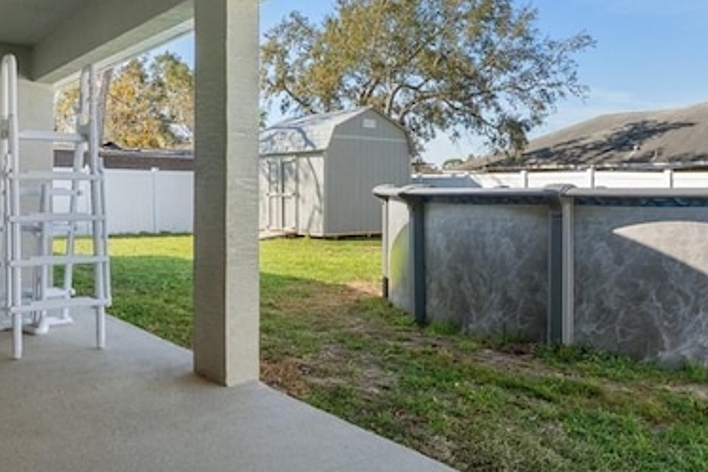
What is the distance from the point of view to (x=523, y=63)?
1890 centimetres

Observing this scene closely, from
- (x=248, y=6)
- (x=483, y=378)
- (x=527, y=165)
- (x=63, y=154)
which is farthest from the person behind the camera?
(x=527, y=165)

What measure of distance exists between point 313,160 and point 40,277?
9.35 meters

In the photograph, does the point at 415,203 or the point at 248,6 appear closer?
the point at 248,6

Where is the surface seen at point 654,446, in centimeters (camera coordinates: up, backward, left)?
(-95, -295, -136)

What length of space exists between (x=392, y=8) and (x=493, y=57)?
3355mm

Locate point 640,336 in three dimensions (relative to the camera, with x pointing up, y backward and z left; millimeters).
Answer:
(-686, -4467, -1983)

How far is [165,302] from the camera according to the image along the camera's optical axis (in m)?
6.43

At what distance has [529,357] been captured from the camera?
4638 mm

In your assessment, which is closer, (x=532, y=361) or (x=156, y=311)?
(x=532, y=361)

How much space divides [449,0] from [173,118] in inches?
441

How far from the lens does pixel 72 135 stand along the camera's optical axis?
4.61 m

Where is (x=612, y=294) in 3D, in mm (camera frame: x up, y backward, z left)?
(-409, -4565, -1834)

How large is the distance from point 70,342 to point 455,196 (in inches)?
125

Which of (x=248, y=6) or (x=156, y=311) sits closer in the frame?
(x=248, y=6)

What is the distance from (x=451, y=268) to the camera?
552 cm

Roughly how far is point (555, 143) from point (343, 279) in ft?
46.8

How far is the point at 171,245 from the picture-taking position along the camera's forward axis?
40.5 ft

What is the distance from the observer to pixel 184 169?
1615 cm

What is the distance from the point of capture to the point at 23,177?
13.5 ft

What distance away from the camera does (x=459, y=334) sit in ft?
17.5

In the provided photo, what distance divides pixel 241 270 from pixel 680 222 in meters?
2.97

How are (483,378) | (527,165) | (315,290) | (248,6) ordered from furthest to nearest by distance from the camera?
(527,165) → (315,290) → (483,378) → (248,6)
